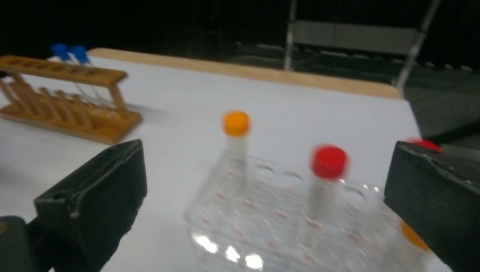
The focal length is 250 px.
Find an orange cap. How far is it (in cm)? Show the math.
Position in the image: (236, 119)
Endpoints: (223, 124), (248, 124)
Apparent size = 248 - 223 = 25 px
Real size ~ 1.9 cm
Depth = focal length * real size / apparent size = 250 * 1.9 / 25 = 19.0 cm
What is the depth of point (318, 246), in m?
0.16
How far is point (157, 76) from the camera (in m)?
0.52
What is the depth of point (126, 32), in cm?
162.4
